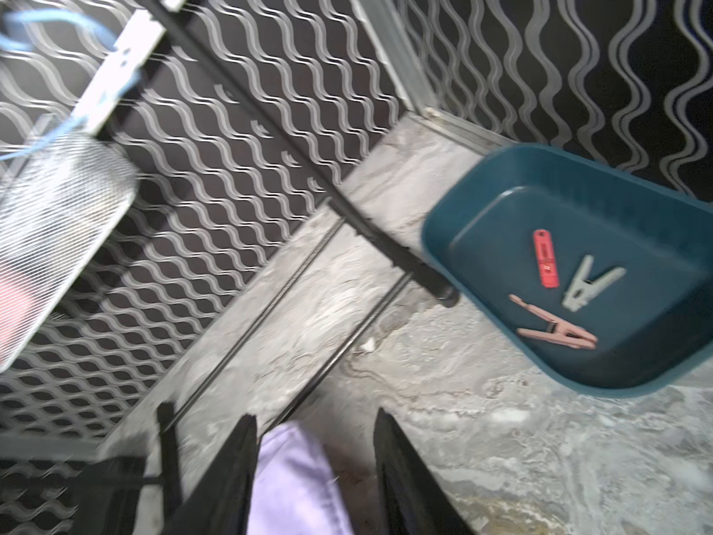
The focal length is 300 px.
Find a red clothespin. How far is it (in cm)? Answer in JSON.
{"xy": [543, 244], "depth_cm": 33.5}
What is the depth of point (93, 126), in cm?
45.2
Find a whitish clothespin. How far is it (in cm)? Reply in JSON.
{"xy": [582, 290], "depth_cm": 29.8}
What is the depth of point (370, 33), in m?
0.557
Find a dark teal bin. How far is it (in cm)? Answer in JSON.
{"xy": [656, 329], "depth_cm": 25.8}
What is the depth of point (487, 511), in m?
0.278
